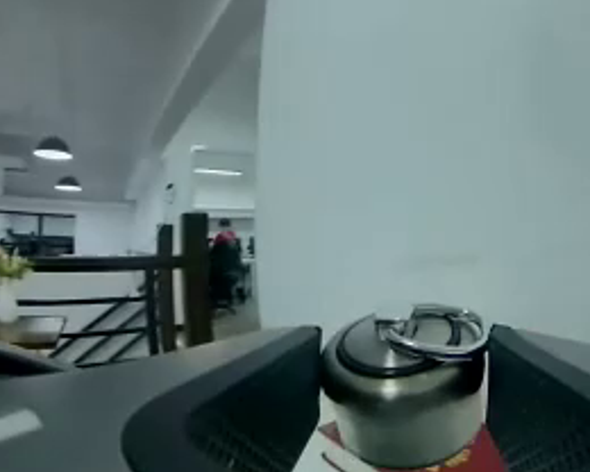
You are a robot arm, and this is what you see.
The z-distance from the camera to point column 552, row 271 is 34.2 cm.
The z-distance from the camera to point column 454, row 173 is 46.2 cm.
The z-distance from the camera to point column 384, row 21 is 57.6 cm.
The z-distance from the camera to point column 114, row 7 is 320.9 cm.
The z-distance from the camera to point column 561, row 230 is 32.6 cm.
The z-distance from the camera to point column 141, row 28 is 352.5 cm.
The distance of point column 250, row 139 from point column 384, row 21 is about 421.5 cm.
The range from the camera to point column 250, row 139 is 462.9 cm.
